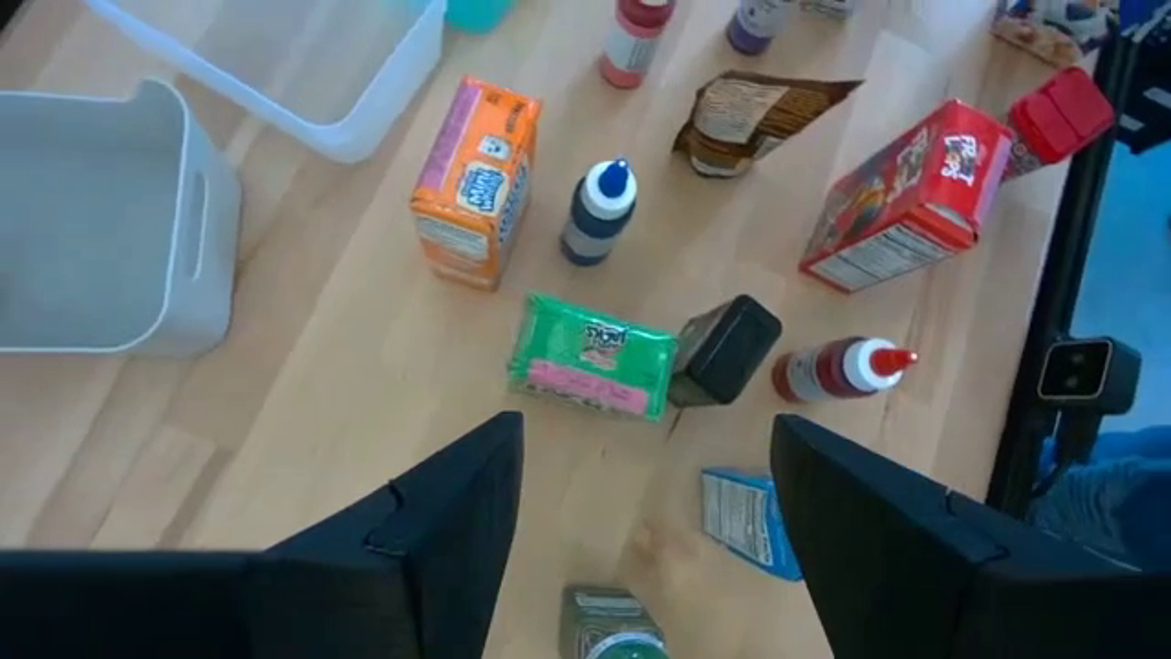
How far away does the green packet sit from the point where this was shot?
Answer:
~26.0 cm
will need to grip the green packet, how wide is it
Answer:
~4.2 cm
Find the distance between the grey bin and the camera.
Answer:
~35.0 cm
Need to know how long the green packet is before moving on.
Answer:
~7.3 cm
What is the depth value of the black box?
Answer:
~31.6 cm
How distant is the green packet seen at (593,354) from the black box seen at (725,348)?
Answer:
~9.0 cm
